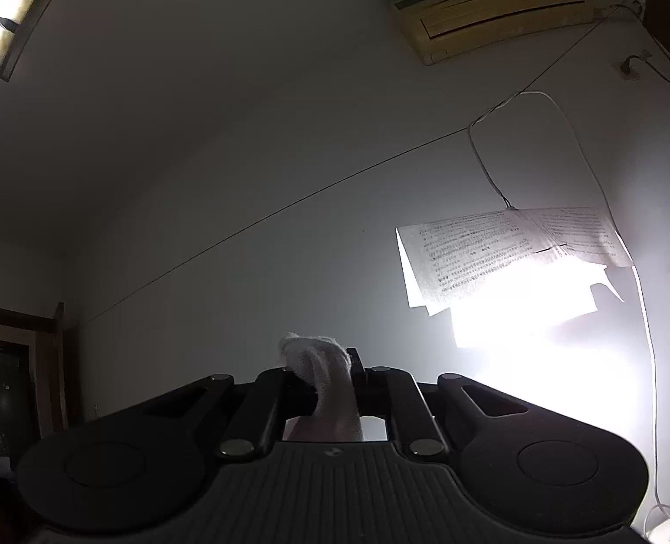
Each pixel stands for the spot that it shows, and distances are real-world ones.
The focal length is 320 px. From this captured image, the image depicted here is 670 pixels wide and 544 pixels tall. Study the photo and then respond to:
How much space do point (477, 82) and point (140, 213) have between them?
164.5 centimetres

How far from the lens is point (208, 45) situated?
0.931m

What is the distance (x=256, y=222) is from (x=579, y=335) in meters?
1.027

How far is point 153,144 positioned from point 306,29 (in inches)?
34.64

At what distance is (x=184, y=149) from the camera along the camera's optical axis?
1376 millimetres

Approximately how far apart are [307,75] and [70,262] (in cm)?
235.7

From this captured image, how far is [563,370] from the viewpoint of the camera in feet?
1.960

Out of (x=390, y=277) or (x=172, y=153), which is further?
(x=172, y=153)

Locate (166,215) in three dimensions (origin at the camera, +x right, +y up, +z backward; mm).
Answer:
(-785, 267, -1351)

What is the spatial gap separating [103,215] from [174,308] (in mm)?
1058

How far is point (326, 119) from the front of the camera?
103.9cm

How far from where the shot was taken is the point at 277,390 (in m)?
0.087

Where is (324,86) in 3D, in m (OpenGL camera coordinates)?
(-0.039, 0.702, -1.078)

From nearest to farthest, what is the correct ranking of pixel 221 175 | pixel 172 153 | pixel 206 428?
pixel 206 428
pixel 221 175
pixel 172 153

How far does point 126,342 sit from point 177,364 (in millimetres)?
480

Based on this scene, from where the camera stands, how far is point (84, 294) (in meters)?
1.736

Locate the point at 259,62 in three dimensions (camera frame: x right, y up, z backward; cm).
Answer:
(-29.5, 82.4, -105.3)

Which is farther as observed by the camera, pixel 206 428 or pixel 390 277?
pixel 390 277

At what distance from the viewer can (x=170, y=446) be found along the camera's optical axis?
0.054m

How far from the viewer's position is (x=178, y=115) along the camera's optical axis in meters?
1.188

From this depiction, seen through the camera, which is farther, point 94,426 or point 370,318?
point 370,318

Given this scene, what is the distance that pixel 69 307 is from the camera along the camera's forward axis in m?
1.888

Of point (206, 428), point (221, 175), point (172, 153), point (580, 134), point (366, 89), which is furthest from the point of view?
point (172, 153)
